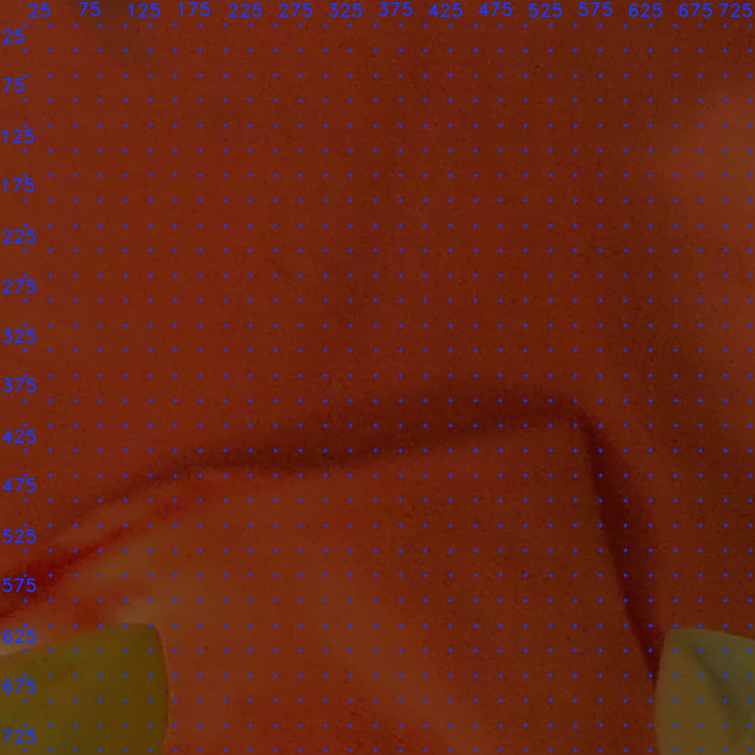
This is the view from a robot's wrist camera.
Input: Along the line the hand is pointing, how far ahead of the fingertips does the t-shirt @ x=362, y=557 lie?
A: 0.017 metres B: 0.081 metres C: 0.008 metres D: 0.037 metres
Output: B
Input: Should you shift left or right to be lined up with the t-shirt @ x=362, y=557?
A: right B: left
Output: B
